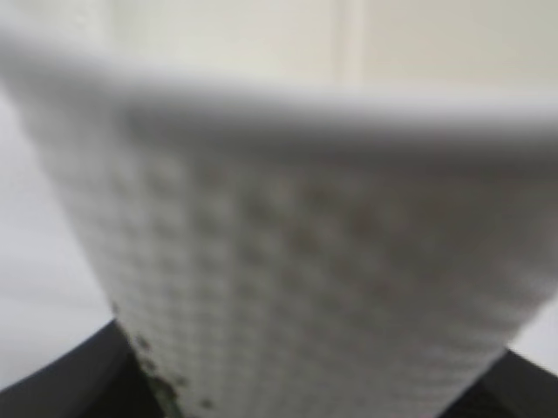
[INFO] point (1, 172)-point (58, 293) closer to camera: point (58, 293)
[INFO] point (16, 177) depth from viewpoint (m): 0.291
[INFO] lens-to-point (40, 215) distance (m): 0.266
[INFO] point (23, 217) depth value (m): 0.264
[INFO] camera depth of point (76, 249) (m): 0.250
